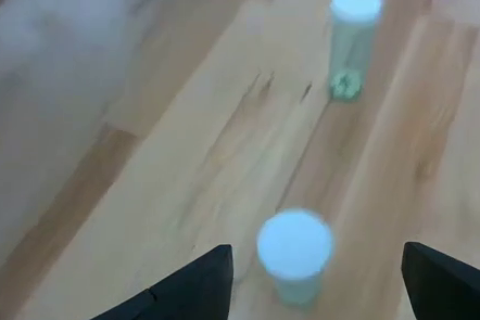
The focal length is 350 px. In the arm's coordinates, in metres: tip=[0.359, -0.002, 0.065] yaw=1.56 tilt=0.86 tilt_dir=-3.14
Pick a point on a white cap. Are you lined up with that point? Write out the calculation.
White cap: at (294, 237)
Going straight down, the gripper lands at: (315, 271)
Error right in the image ~ -0.006 m
Error up in the image ~ 0.013 m
Image right, in the arm's axes = (cos(yaw), sin(yaw)) = (cos(1.56), sin(1.56)) = (0.011, 1.000)
Image up, in the arm's axes = (-sin(yaw), cos(yaw)) = (-1.000, 0.011)
Move = error right * image right + error up * image up = -0.006 * (0.011, 1.000) + 0.013 * (-1.000, 0.011) = (-0.013, -0.006) m
New position = tip + move = (0.359, -0.002) + (-0.013, -0.006) = (0.346, -0.008) m
Length of the move = sqrt((-0.013)**2 + (-0.006)**2) = 0.014 m
Lined up (within 0.02 m)? 0.014 < 0.02, so yes
